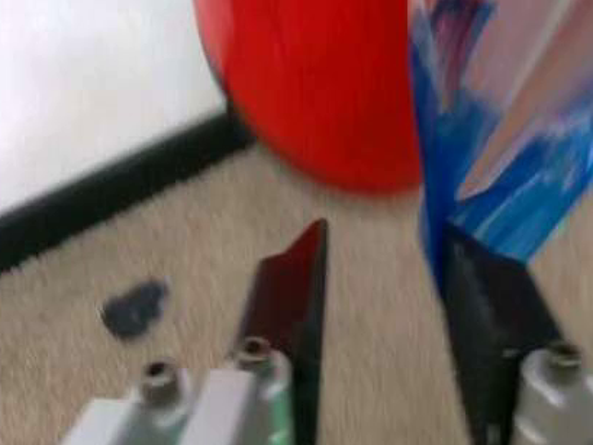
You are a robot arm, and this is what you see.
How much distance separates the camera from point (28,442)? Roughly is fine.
About 0.41 metres.
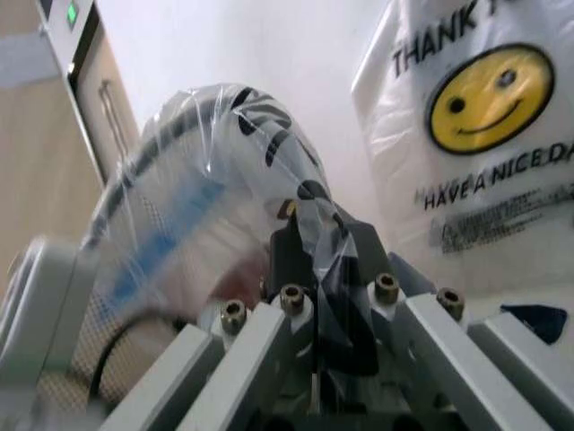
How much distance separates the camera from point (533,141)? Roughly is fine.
About 0.33 metres.
